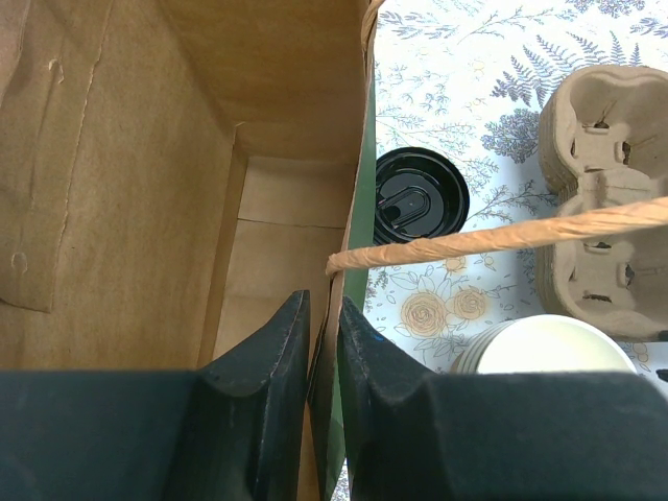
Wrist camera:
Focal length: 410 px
farther one between the surface at <336, 40> and the surface at <206, 292>	the surface at <206, 292>
farther one between the surface at <533, 19> and the surface at <583, 296>	the surface at <533, 19>
farther one between the surface at <262, 334> and the surface at <546, 214>	the surface at <546, 214>
d(the surface at <583, 296>, the surface at <206, 292>)	29.6cm
distance from camera to the surface at <293, 149>	35.0cm
Euclidean distance the surface at <262, 334> to the surface at <546, 214>	35.0cm
